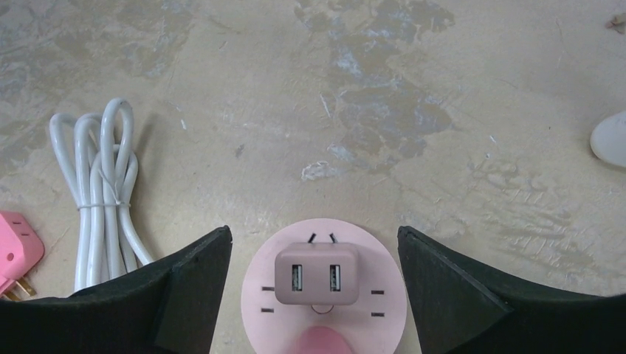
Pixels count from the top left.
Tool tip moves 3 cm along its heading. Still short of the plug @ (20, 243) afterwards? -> yes
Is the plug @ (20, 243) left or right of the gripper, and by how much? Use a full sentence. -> The horizontal offset in the image from the tool tip to the plug @ (20, 243) is 21.8 cm to the left.
